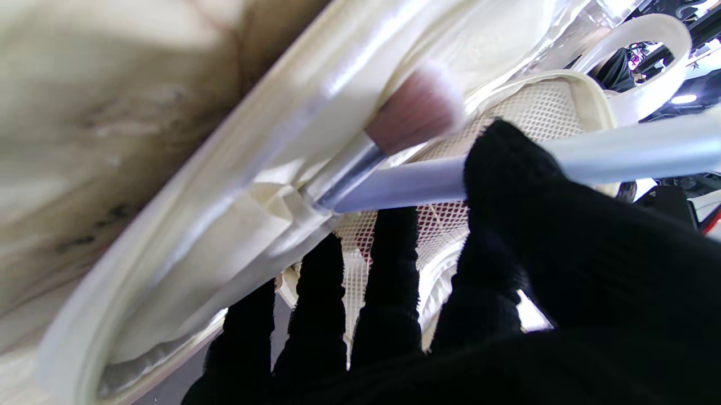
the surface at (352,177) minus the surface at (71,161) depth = 4.4 centimetres
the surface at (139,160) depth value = 6.4 centimetres
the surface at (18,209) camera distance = 5.5 centimetres
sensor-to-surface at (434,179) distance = 10.1 centimetres
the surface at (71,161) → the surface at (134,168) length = 1.2 centimetres
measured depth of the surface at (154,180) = 7.2 centimetres
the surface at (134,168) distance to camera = 6.5 centimetres
